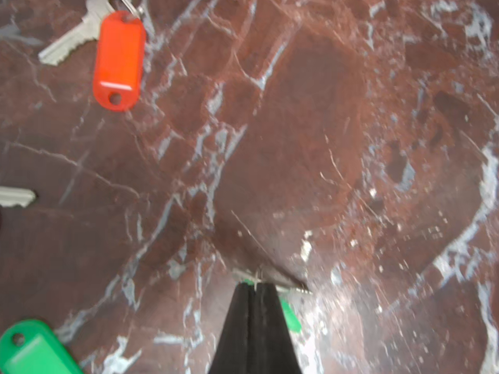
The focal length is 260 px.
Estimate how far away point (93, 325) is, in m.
0.124
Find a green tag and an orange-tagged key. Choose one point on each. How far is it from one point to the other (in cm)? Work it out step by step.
Green tag: at (33, 359), depth ≈ 11.7 cm
Orange-tagged key: at (118, 69), depth ≈ 13.4 cm
Gap in the image plane ≈ 13.0 cm
Depth gap = 13.4 − 11.7 = 1.7 cm
Distance = √(gap in the image plane² + depth gap²) = √(13.0² + 1.7²) = 13.1 cm
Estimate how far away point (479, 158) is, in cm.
17.3
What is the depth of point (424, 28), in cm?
17.6
